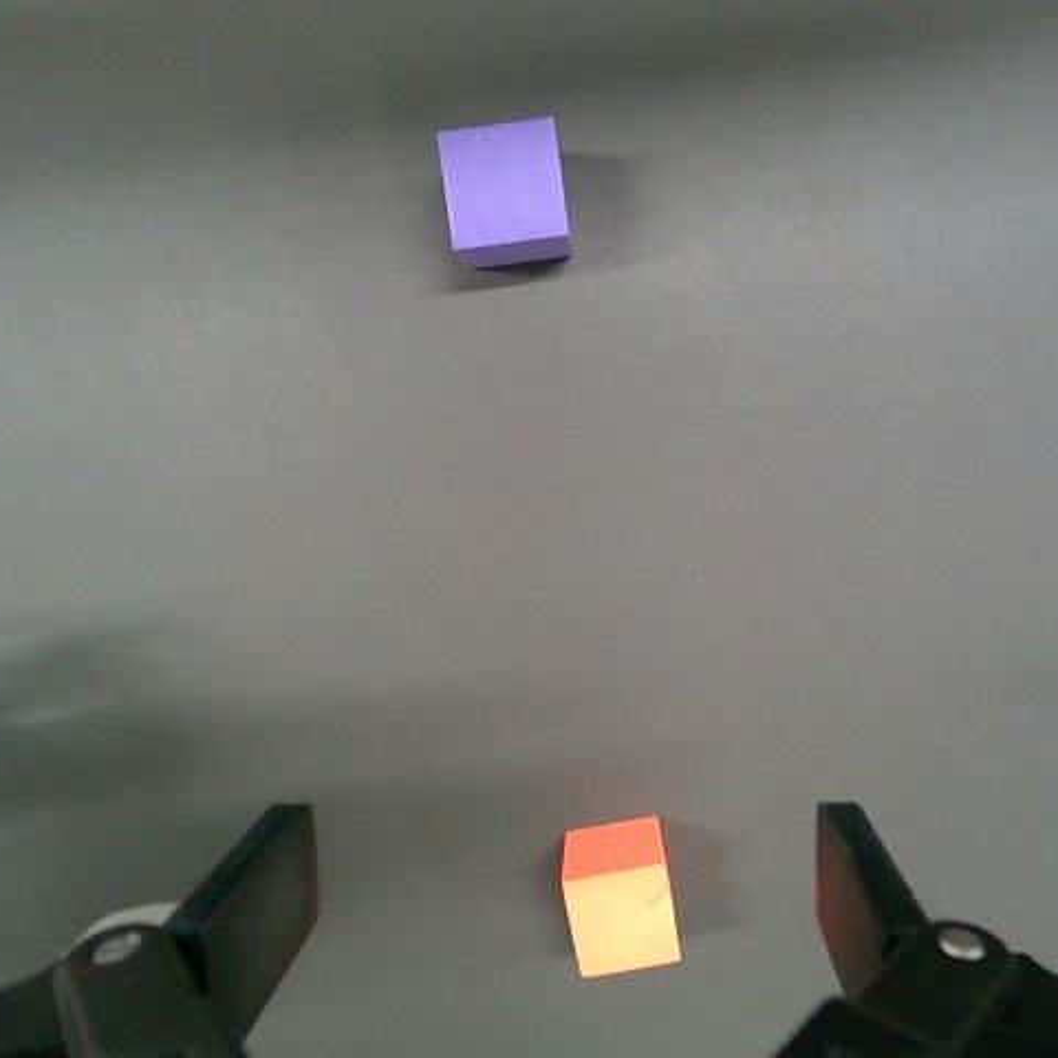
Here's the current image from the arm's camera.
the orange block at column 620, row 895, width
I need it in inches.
Roughly 2.4 inches
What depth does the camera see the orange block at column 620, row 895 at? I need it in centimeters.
Roughly 49.6 centimeters
